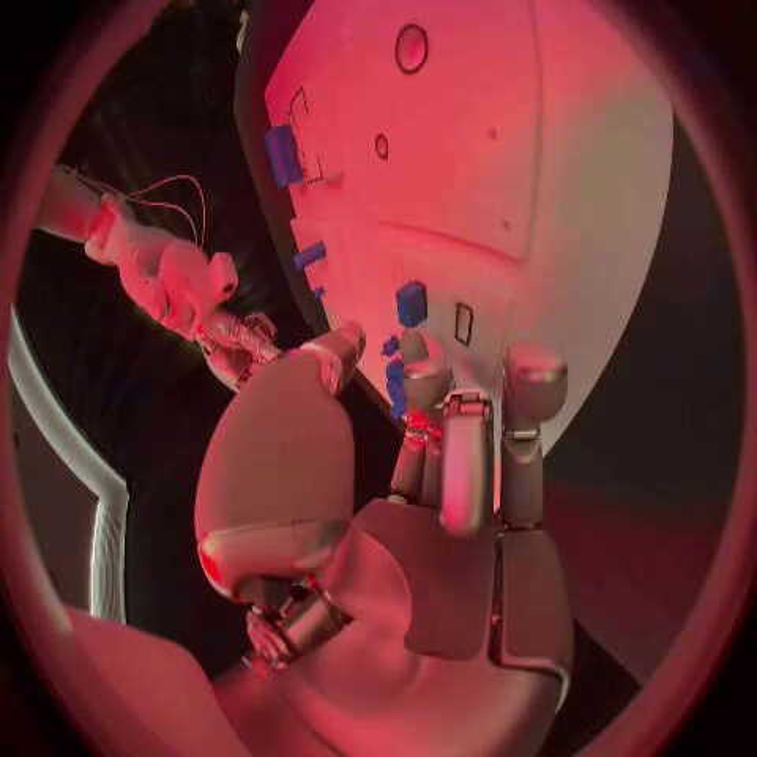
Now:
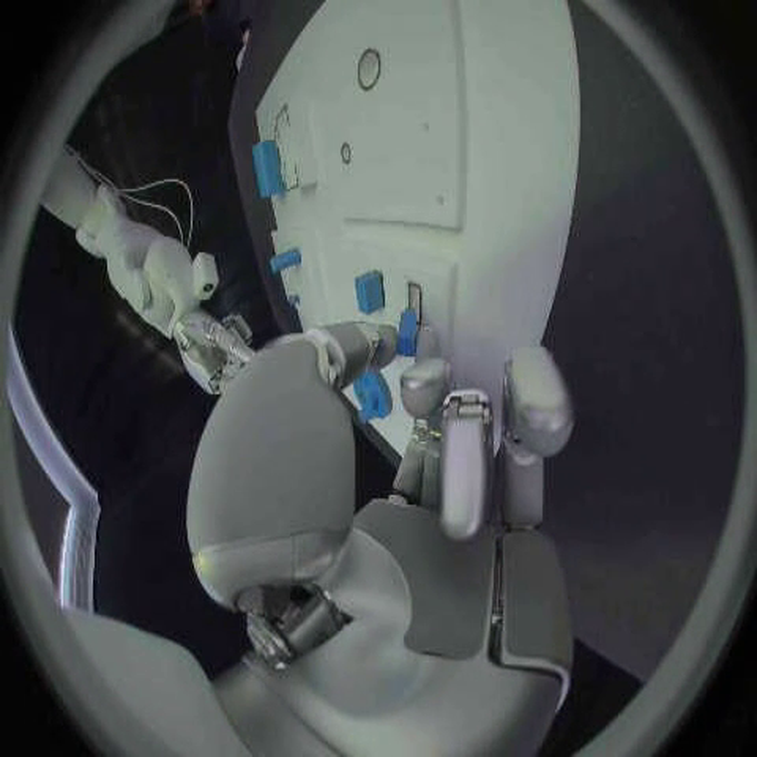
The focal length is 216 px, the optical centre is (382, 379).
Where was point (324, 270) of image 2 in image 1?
[354, 269]
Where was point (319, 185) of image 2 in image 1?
[347, 179]
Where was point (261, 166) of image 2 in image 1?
[276, 156]
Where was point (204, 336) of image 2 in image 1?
[228, 339]
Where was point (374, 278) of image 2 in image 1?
[416, 289]
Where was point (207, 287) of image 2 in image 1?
[227, 288]
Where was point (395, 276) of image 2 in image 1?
[440, 292]
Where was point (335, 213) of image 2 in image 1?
[367, 212]
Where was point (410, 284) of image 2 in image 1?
[460, 304]
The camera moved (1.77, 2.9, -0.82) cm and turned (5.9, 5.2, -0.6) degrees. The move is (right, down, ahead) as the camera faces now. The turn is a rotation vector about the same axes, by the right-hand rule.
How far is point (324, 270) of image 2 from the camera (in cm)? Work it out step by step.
Match in image 1: (354, 269)
Lens distortion: too large to triangulate
Depth ≈ 22.8 cm
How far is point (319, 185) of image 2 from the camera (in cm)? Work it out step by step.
Match in image 1: (347, 179)
Lens distortion: too large to triangulate
Depth ≈ 16.9 cm
